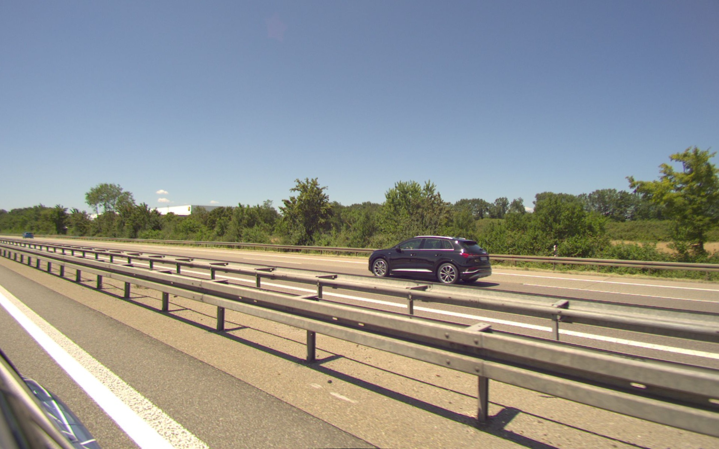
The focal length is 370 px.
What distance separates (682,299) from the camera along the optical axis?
1046 cm

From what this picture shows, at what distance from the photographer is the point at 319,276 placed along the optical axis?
14548 millimetres

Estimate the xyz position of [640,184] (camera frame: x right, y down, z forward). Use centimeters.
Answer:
(1585, -210, 2068)

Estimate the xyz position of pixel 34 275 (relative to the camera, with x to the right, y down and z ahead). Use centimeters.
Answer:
(-1082, 171, 1264)

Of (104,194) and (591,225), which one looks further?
(104,194)

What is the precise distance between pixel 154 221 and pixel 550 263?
67.2m

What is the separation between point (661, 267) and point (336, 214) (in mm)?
25679

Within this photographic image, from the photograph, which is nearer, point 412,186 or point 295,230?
point 412,186

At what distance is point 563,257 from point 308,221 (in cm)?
2868

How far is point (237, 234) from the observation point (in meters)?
43.9

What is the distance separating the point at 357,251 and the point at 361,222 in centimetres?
464

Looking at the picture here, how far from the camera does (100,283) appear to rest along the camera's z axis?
35.2 ft

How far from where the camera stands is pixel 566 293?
35.2ft

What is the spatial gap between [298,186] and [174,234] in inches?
1205

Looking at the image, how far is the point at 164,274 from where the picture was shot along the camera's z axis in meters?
13.7

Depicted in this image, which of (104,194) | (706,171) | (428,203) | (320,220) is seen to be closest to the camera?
(706,171)

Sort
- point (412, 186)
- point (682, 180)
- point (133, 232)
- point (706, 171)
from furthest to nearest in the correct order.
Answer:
point (133, 232) > point (412, 186) > point (682, 180) > point (706, 171)

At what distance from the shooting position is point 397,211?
109ft

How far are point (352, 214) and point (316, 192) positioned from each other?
14.2 feet

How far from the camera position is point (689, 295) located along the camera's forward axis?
37.0 feet

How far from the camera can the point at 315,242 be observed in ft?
116

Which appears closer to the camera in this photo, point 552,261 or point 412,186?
point 552,261

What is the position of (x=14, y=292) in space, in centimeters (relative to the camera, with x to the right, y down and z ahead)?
(-813, 161, 896)
